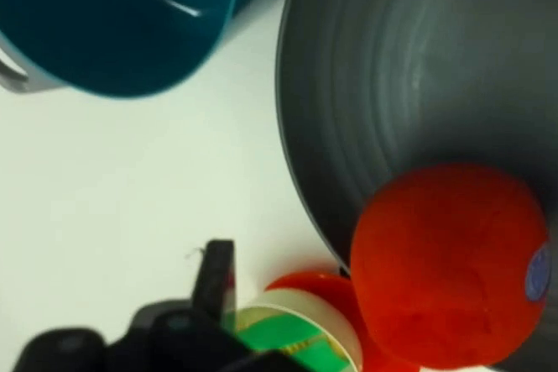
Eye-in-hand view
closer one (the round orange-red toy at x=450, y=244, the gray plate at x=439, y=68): the round orange-red toy
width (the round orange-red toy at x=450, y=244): 0.071 meters
